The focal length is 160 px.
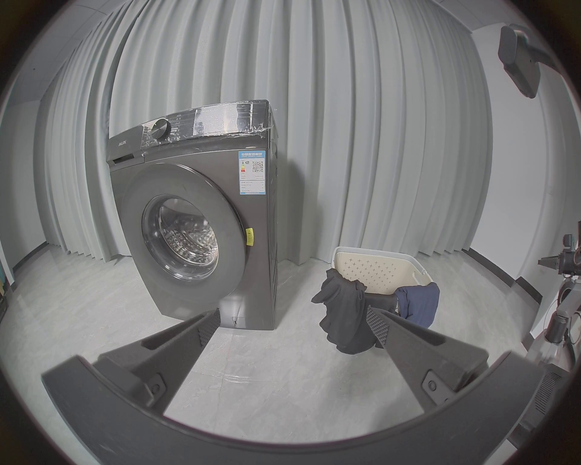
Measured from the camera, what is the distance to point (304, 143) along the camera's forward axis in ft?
2.63

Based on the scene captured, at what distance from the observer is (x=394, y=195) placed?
3.178 feet

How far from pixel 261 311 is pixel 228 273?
234 mm

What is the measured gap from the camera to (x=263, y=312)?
56.7cm

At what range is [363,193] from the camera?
0.93 meters

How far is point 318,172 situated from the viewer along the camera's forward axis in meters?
0.94

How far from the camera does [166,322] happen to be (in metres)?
0.59

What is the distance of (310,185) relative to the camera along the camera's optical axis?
35.86 inches

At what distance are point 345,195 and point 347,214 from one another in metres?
0.16

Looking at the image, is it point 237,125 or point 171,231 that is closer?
point 237,125

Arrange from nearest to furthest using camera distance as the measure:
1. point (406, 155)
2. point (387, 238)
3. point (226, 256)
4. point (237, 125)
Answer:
point (237, 125) < point (226, 256) < point (406, 155) < point (387, 238)

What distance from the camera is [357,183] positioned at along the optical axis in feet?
3.09

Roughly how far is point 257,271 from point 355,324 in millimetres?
348

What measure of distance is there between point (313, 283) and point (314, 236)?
1.103 ft

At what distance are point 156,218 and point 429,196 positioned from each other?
165.6 centimetres

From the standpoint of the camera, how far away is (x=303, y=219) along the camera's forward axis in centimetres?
96.6

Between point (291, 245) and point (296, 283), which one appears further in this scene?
point (291, 245)

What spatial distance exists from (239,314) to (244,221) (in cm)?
39.7

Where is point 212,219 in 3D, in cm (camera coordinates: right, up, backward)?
(-20.3, 3.4, -38.4)

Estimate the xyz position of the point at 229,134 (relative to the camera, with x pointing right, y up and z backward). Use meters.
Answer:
(-0.143, 0.230, -0.318)

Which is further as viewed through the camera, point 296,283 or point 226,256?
point 296,283

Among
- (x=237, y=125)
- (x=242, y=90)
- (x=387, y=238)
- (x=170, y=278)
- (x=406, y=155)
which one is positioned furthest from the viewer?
(x=387, y=238)

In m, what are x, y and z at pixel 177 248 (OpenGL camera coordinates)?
(-0.443, -0.063, -0.535)
